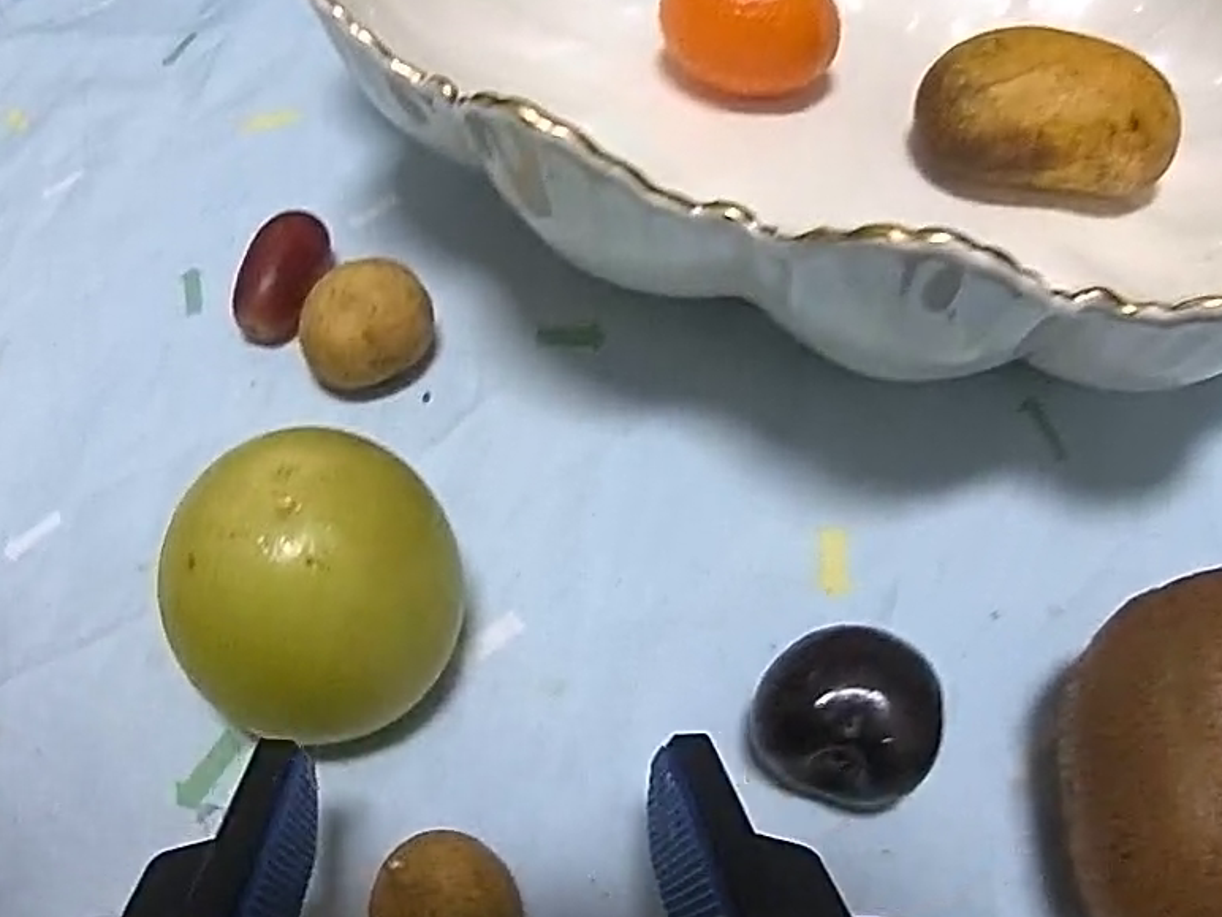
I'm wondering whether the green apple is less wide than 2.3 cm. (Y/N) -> N.
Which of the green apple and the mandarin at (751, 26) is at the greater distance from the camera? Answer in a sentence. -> Comparing the mandarin at (751, 26) and the green apple, the more distant object is the mandarin.
